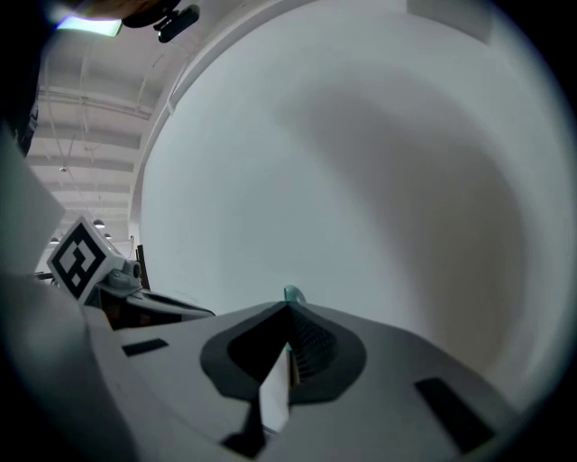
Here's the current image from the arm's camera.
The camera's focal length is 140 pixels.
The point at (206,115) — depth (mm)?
330 mm
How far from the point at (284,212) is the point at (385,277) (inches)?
6.4 in
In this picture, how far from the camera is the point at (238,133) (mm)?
252 mm
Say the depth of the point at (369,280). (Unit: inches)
5.9 in
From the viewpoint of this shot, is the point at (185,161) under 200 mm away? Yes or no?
no
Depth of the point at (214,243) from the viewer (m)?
0.295 m
